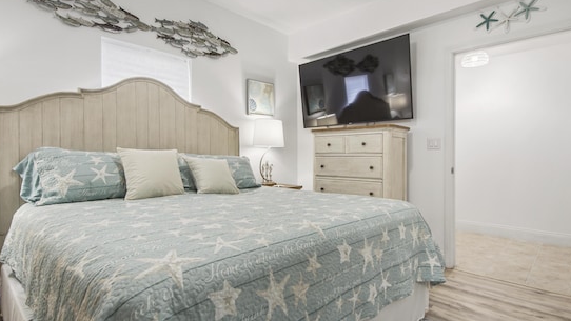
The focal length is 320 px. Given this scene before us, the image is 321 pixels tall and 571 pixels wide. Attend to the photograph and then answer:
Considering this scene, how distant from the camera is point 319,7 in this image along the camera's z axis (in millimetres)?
3557

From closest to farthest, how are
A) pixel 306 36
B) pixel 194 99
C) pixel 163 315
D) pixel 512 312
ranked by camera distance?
1. pixel 163 315
2. pixel 512 312
3. pixel 194 99
4. pixel 306 36

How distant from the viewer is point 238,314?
903 mm

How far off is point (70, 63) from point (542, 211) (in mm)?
5112

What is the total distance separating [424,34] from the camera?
3.20 meters

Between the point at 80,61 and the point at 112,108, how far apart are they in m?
0.42

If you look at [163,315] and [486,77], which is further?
[486,77]

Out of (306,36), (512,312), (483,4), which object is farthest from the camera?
(306,36)

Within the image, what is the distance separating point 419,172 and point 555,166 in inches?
76.5

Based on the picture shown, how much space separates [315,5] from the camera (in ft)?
11.5

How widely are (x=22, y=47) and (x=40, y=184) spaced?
1042mm

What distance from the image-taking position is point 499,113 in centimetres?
417

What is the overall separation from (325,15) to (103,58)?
239 centimetres

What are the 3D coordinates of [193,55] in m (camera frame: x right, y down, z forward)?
(-0.93, -1.06, 3.25)

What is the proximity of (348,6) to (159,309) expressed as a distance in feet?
11.8

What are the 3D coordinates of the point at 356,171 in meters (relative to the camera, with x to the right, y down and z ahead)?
(0.73, 0.11, 3.28)

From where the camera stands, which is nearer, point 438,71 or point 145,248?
point 145,248

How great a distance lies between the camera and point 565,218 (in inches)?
145

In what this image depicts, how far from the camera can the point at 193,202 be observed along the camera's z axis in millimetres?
1979

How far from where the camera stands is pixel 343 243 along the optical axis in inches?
52.5

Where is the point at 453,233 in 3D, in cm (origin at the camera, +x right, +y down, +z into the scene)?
(159, 69, 304)

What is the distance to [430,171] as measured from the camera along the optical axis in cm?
314
